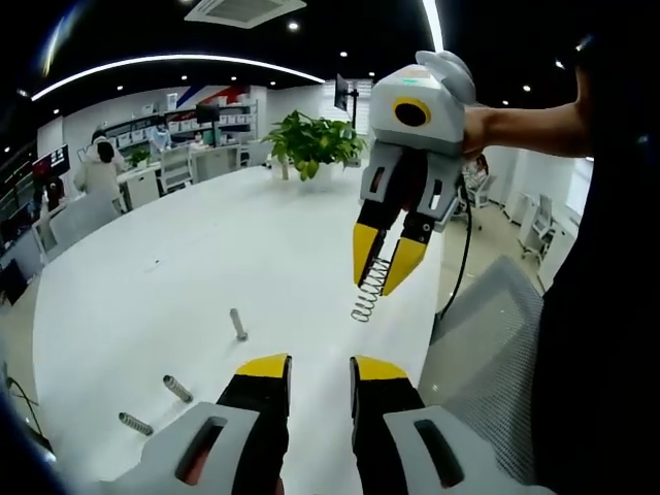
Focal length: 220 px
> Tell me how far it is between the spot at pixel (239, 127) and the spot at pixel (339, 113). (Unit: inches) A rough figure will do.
113 in.
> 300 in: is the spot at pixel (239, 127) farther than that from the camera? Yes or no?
No.
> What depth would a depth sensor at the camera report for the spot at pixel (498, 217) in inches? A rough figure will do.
131 in.
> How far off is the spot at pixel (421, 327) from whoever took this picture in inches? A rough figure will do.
13 in.
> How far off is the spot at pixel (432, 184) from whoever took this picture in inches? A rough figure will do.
6 in.
